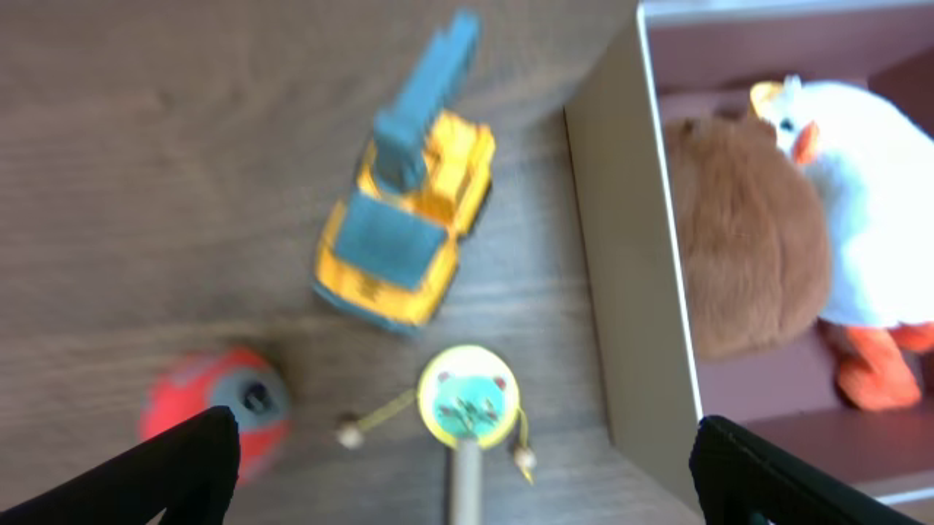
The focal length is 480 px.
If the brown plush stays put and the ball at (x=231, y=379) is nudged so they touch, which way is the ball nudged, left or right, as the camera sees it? Right.
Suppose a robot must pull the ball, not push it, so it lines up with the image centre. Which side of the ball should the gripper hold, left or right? Right.
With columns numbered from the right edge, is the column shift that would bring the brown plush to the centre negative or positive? Positive.
